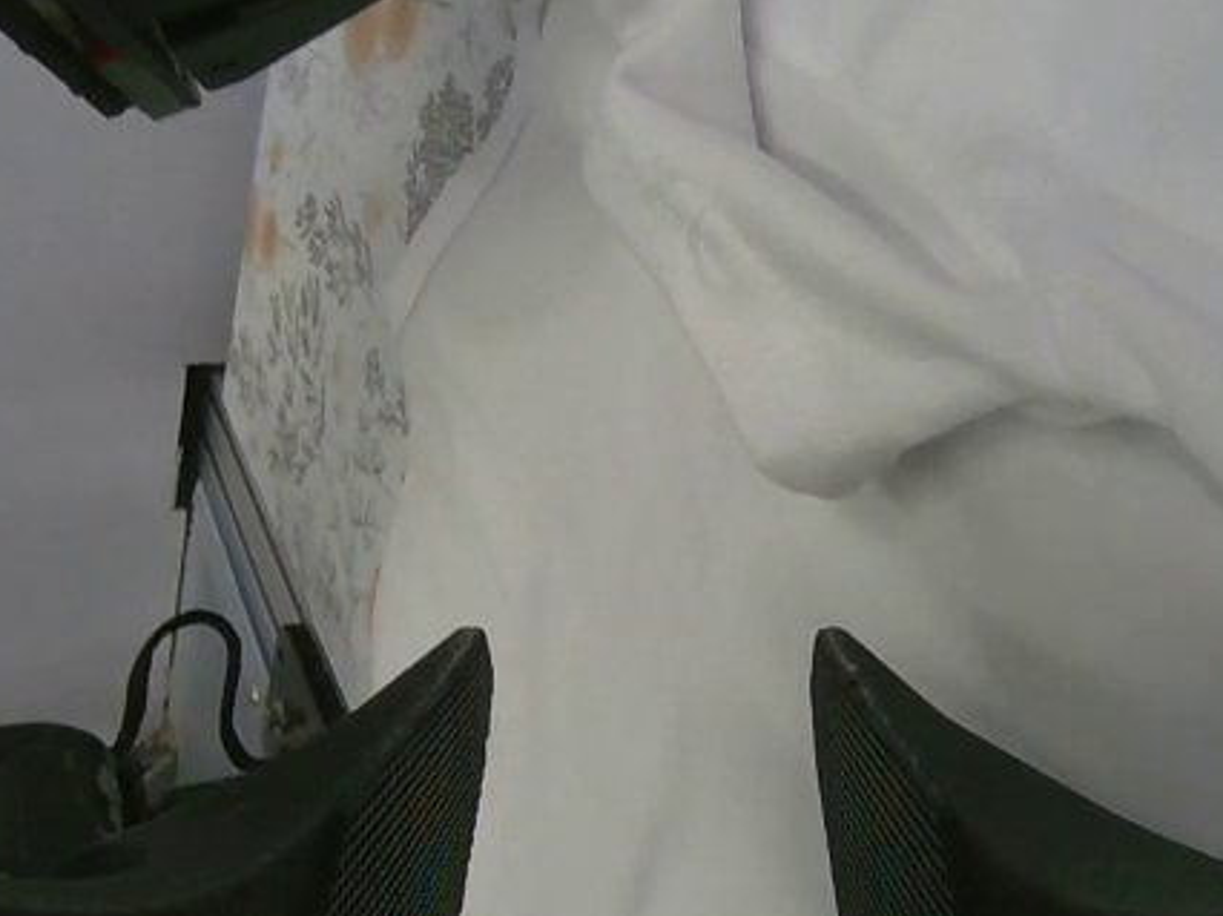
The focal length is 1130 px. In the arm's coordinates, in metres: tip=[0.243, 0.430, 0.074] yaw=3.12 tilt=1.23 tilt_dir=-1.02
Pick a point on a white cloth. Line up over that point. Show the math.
White cloth: at (1017, 127)
Going straight down, the gripper lands at: (951, 640)
Error right in the image ~ 0.015 m
Error up in the image ~ 0.077 m
Image right, in the arm's axes = (cos(yaw), sin(yaw)) = (cos(3.12), sin(3.12)) = (-1.000, 0.022)
Image up, in the arm's axes = (-sin(yaw), cos(yaw)) = (-0.022, -1.000)
Move = error right * image right + error up * image up = 0.015 * (-1.000, 0.022) + 0.077 * (-0.022, -1.000) = (-0.017, -0.077) m
New position = tip + move = (0.243, 0.430) + (-0.017, -0.077) = (0.226, 0.353) m
Distance to move = sqrt((-0.017)**2 + (-0.077)**2) = 0.079 m
Lined up to begin with (within 0.02 m)? 0.079 >= 0.02, so no
